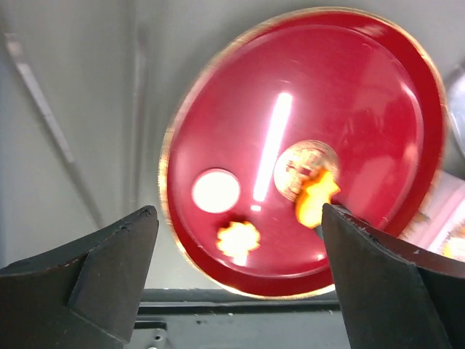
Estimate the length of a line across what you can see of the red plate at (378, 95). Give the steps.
Actual span ≈ 29.2 cm
Opposite edges: (180, 249), (423, 49)
Apparent span = sqrt((423 - 180)^2 + (249 - 49)^2) = 315 px
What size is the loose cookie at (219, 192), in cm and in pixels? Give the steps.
Actual span ≈ 4.6 cm
Opposite edges: (194, 184), (237, 198)
Apparent span = sqrt((237 - 194)^2 + (198 - 184)^2) = 45 px
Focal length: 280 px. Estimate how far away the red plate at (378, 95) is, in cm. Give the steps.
Depth = focal length * actual span / apparent span = 280 * 29.2 / 315 = 26.0 cm
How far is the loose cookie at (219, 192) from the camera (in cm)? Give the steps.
Depth = focal length * actual span / apparent span = 280 * 4.6 / 45 = 28.6 cm
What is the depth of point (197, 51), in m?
0.24
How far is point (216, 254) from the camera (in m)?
0.32
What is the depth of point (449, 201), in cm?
31.2
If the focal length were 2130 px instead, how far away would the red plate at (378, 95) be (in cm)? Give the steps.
Depth = focal length * actual span / apparent span = 2130 * 29.2 / 315 = 197.4 cm
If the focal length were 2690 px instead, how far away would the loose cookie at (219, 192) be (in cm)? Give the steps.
Depth = focal length * actual span / apparent span = 2690 * 4.6 / 45 = 275.0 cm
